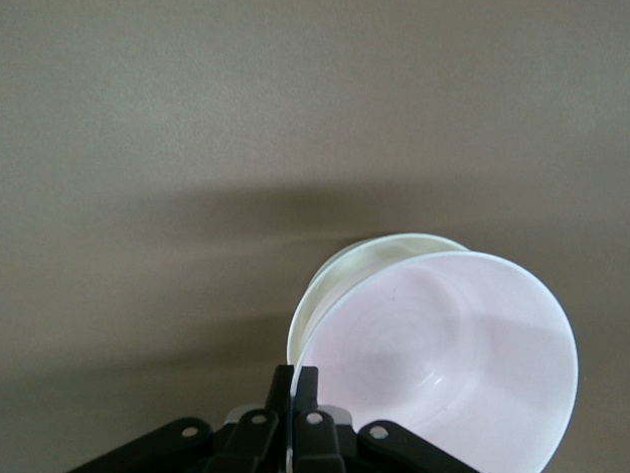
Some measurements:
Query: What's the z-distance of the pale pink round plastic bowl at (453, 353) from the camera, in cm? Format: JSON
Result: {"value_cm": 21.4}
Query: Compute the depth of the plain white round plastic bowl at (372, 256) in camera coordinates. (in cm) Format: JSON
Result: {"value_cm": 19.2}
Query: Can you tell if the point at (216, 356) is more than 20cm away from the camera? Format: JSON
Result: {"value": true}
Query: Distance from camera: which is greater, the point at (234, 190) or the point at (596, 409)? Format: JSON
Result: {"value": "point at (596, 409)"}
